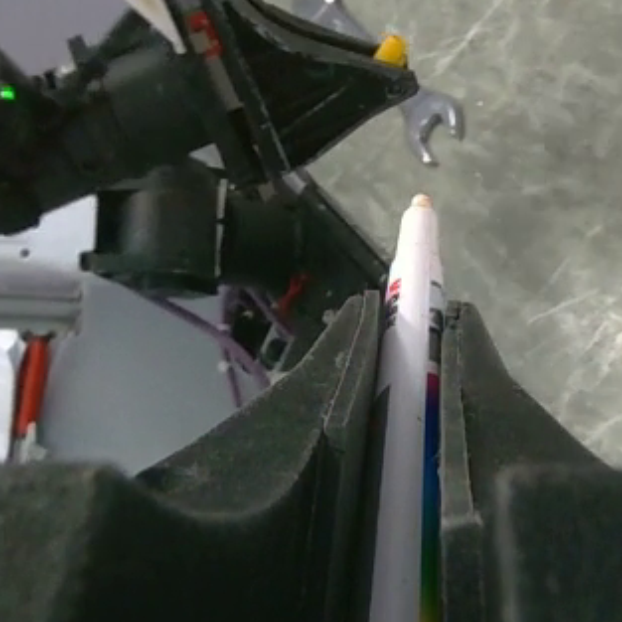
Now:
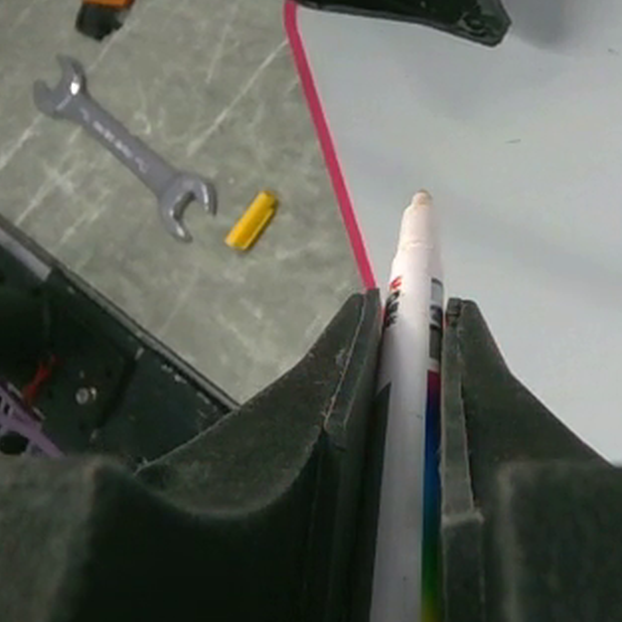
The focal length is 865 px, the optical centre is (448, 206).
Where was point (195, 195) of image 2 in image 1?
[442, 118]
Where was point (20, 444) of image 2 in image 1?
[279, 353]
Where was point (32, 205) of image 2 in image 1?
hidden
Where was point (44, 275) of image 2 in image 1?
[299, 189]
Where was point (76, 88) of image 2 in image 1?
out of view
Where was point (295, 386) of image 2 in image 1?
on the gripper
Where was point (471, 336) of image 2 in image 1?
on the gripper
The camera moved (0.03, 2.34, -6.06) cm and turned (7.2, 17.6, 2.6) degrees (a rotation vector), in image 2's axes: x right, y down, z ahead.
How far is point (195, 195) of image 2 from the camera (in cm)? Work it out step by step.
In image 1: (442, 118)
Lens distortion: small
With the camera's turn undone = (442, 118) rotated by (-7.2, -17.6, -2.6) degrees = (166, 233)
Disparity in y = 233 − 195 = 38 px
Pixels from centre = 233 − 206 = 27 px
Depth = (focal length × move down − pixels from centre × move ahead) / disparity = (865 × 2.34 − 27 × (-6.06)) / 38 = (2024.1 − (-163.62)) / 38 = 2187.72 / 38 = 57.6 cm
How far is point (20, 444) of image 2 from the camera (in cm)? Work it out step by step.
In image 1: (279, 353)
Lens distortion: small
With the camera's turn undone = (279, 353) rotated by (-7.2, -17.6, -2.6) degrees = (-25, 509)
Disparity in y = 509 − 444 = 65 px
Pixels from centre = 509 − 206 = 303 px
Depth = (focal length × move down − pixels from centre × move ahead) / disparity = (865 × 2.34 − 303 × (-6.06)) / 65 = (2024.1 − (-1836.18)) / 65 = 3860.28 / 65 = 59.4 cm
